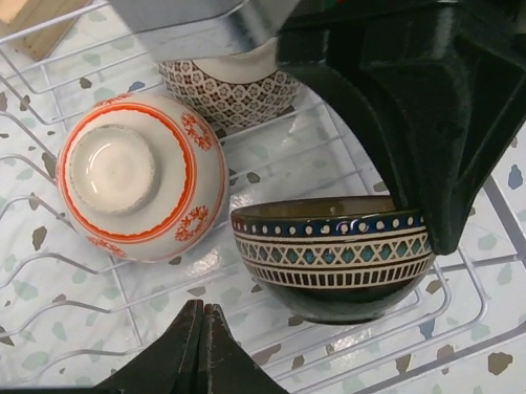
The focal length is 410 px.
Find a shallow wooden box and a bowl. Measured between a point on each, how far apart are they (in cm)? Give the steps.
Shallow wooden box: pixel (6, 14), depth ≈ 28.7 cm
Bowl: pixel (340, 260), depth ≈ 17.7 cm
Offset across the image ≈ 26.7 cm
Depth offset = 28.7 − 17.7 = 11.0 cm
Total distance = √(offset across the image² + depth offset²) = √(26.7² + 11.0²) = 28.9 cm
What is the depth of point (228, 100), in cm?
26.4
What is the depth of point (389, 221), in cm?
17.2
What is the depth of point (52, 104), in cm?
33.2
